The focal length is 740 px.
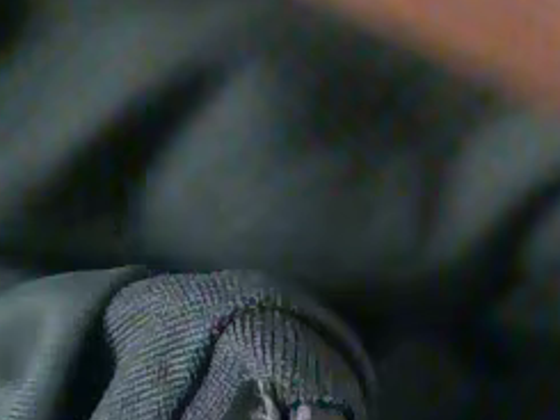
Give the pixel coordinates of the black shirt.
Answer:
(225, 327)

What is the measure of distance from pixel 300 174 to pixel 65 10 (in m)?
0.062

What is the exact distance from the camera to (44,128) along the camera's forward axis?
0.494ft

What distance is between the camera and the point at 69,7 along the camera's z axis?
15.9 cm

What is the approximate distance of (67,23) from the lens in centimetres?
15.8

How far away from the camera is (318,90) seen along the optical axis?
0.162 m

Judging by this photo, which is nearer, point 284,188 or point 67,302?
point 67,302

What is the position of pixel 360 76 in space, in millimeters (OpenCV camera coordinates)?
(18, -30, 167)

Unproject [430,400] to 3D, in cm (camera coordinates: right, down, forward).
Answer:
(3.2, 4.0, 16.1)

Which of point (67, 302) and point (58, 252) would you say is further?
point (58, 252)

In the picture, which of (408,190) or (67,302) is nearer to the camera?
(67,302)

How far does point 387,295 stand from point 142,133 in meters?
0.063

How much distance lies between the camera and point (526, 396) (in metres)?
0.157

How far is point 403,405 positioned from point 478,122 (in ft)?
0.213

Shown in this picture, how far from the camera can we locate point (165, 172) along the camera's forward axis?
0.516 feet

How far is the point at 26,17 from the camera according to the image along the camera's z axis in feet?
0.523

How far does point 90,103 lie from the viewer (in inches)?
5.98

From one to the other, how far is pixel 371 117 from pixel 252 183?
31 mm
